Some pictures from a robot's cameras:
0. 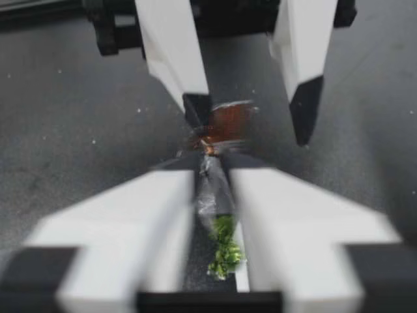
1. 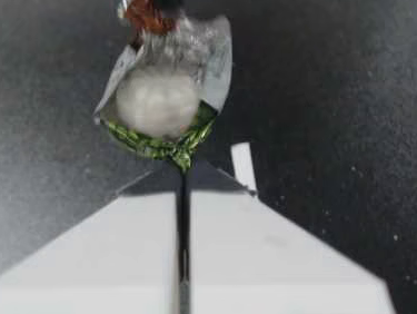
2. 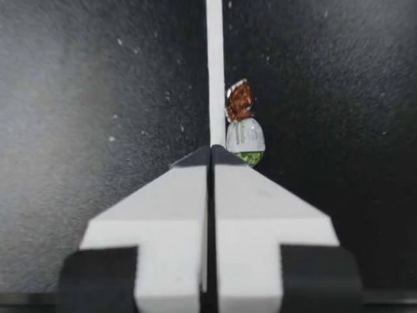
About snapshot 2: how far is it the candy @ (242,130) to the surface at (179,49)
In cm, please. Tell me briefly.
approx 5.9 cm
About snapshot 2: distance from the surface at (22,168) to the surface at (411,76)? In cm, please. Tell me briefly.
Around 22.4 cm.
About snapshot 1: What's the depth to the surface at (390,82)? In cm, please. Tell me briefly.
The depth is 36.5 cm.
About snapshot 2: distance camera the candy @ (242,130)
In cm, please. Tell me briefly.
Looks like 22.4 cm.
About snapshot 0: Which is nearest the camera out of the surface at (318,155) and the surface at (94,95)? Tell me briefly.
Pretty sure it's the surface at (318,155).
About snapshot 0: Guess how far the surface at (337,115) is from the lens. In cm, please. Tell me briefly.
Roughly 39.8 cm.
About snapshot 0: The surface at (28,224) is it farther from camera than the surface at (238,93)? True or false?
false
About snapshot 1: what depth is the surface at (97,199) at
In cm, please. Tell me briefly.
The surface at (97,199) sits about 36.5 cm away.
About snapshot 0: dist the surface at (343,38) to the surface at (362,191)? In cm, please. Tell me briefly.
My estimate is 19.8 cm.
